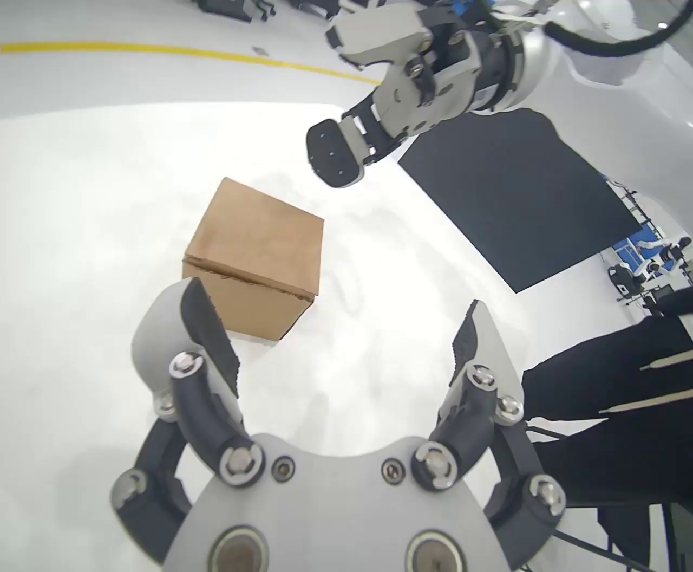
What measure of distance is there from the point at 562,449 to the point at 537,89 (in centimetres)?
76.5

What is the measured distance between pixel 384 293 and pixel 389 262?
0.186 ft

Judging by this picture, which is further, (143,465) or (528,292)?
(528,292)

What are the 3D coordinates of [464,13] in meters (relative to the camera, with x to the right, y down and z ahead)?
(0.094, -0.207, 0.176)

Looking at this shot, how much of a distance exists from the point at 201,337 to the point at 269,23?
3.670 meters

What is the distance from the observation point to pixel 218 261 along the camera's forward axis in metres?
0.147

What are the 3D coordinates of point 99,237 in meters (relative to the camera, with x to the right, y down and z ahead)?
(-0.192, -0.042, 0.198)

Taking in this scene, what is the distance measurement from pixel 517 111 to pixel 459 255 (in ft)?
2.276

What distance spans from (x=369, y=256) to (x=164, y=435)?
305mm

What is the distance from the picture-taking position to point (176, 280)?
0.212 m

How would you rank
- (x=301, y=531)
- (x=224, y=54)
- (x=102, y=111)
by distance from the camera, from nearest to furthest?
1. (x=301, y=531)
2. (x=102, y=111)
3. (x=224, y=54)

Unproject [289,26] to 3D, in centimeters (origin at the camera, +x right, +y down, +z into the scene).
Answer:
(-53.5, -290.1, 267.7)

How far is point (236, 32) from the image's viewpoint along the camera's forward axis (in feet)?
6.530

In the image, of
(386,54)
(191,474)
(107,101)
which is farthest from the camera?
(107,101)

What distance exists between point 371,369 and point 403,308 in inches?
3.97

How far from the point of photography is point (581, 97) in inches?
7.49

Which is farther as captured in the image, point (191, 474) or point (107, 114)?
point (107, 114)

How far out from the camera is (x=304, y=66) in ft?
7.467

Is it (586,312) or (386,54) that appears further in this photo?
(586,312)

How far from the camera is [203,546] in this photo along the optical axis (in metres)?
0.047

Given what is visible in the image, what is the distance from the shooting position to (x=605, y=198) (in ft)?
2.428

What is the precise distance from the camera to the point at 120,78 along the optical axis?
1149mm

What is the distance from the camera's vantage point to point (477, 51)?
0.504 ft
